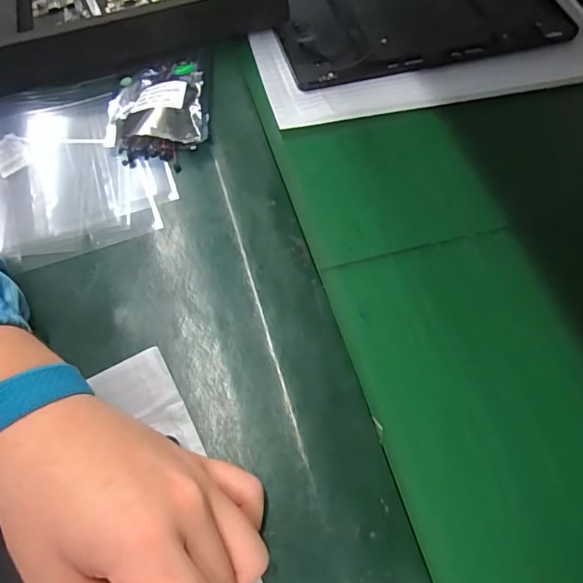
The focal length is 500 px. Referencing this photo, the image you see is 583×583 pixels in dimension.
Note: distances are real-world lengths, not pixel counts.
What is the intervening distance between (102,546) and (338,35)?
0.404 metres

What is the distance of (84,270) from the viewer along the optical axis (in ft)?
1.016

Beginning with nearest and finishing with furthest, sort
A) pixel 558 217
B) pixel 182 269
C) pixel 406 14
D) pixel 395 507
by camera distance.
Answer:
pixel 395 507
pixel 182 269
pixel 558 217
pixel 406 14

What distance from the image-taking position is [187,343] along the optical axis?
0.941ft

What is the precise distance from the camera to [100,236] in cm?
32.1

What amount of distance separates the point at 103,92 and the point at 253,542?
344mm

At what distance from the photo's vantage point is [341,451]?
0.254 metres

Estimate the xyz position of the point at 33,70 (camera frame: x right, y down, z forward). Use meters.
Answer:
(-0.198, -0.169, 0.370)

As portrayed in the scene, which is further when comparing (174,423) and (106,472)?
(174,423)

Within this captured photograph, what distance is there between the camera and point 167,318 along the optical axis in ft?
0.966

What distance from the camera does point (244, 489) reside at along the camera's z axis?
9.03 inches

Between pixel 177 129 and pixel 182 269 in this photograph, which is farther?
pixel 177 129

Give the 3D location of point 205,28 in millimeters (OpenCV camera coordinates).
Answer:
(-68, -206, 392)

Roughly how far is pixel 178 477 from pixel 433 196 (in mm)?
254

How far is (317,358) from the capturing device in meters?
0.280

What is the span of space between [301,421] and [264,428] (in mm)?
20

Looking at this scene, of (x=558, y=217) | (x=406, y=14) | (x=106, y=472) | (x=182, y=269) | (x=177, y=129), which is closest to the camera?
(x=106, y=472)

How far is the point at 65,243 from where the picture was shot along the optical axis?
31.9 cm

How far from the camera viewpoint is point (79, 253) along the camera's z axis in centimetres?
31.7

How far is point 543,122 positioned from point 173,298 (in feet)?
1.006

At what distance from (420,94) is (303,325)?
0.213 meters

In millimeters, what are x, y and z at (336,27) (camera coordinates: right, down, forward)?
(36, -218, 423)
